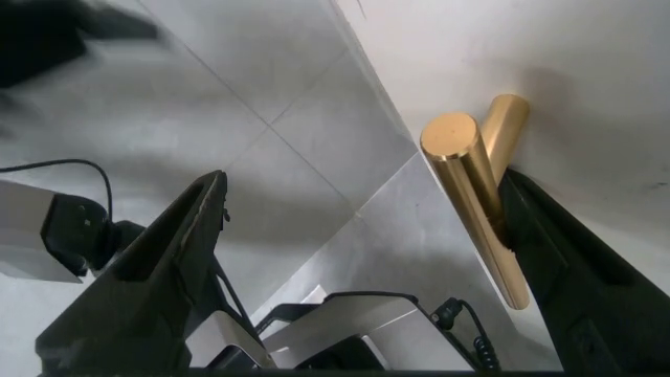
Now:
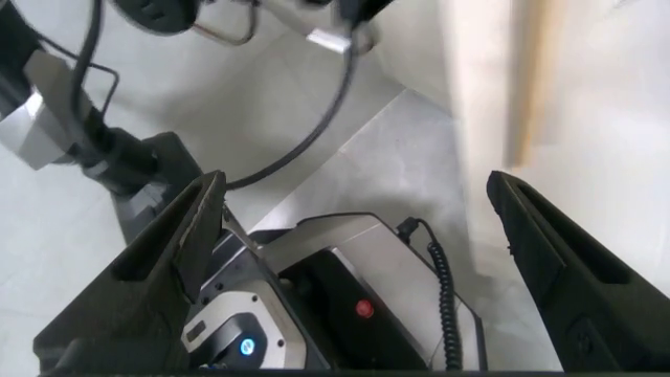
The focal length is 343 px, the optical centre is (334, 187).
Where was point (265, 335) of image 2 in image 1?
out of view
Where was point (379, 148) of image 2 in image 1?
[398, 213]
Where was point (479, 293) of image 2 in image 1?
out of view
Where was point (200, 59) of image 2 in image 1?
[185, 158]
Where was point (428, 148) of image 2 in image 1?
[452, 215]
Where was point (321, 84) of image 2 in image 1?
[324, 156]
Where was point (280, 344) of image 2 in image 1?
out of view
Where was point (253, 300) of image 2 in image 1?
out of view
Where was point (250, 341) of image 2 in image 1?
out of view
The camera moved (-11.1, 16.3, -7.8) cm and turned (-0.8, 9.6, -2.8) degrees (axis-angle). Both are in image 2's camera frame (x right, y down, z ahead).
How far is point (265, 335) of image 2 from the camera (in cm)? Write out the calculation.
In image 1: out of view, so can't triangulate
Depth ≈ 45.6 cm
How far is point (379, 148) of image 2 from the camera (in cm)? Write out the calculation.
In image 1: (398, 213)
Lens distortion: small
Without the rotation = (398, 213) rotated by (0.8, -9.6, 2.8) degrees = (339, 209)
Parallax in y = 209 − 148 = 61 px
Pixels from centre = 209 − 187 = 22 px
Depth = (focal length × move down − pixels from centre × move ahead) / parallax = (343 × 16.3 − 22 × (-7.8)) / 61 = (5590.9 − (-171.6)) / 61 = 5762.5 / 61 = 94.5 cm
